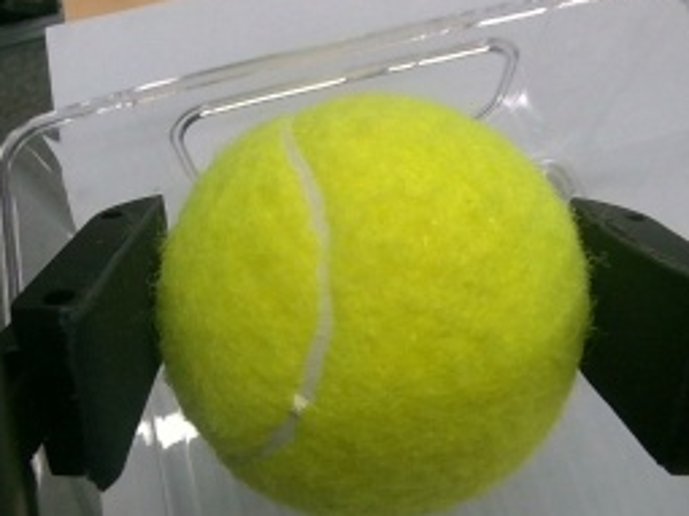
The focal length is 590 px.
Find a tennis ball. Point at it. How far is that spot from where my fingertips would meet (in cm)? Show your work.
Where the fingertips would meet: pixel (352, 263), depth ≈ 10.8 cm
Tennis ball: pixel (371, 293), depth ≈ 7.8 cm
Ahead = object depth − fingertip depth = 7.8 − 10.8 = -3.0 cm
Right of the fingertips ≈ 0.1 cm
Down from the fingertips ≈ 0.5 cm
Straight-line distance = √(ahead² + right² + down²) = √((-3.0)² + 0.1² + 0.5²) = 3.0 cm
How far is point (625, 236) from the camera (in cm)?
9.3
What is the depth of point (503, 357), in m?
0.081
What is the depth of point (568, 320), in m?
0.089
